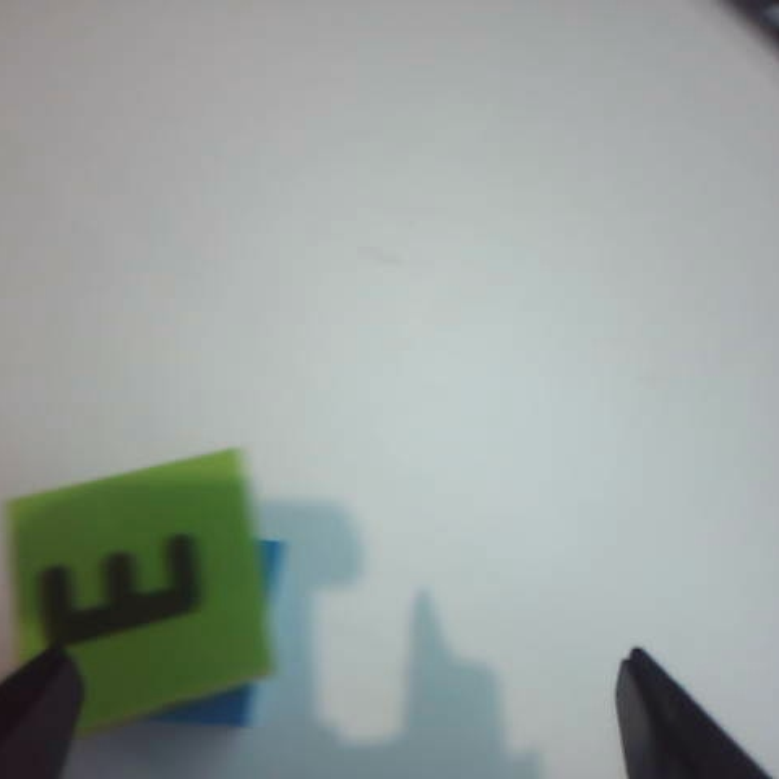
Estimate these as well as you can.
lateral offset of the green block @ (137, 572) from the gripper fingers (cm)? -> 5.0 cm to the left.
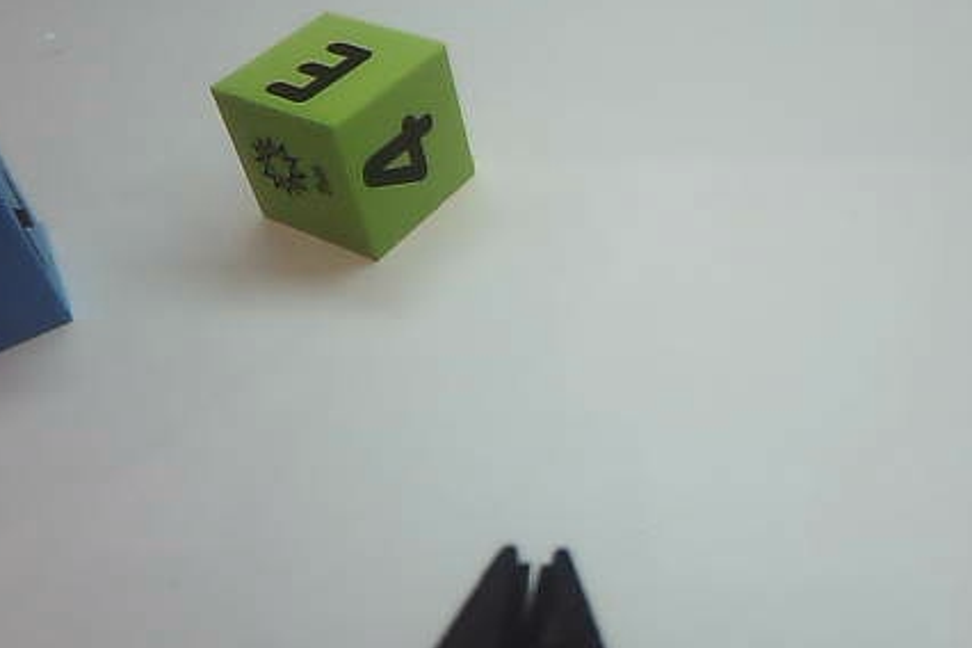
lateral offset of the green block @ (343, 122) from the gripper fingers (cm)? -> 7.6 cm to the left.
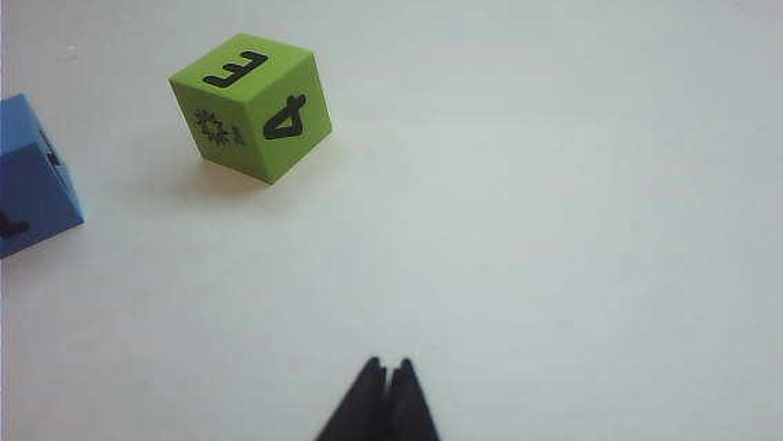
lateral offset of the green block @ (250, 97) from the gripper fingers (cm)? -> 8.7 cm to the left.
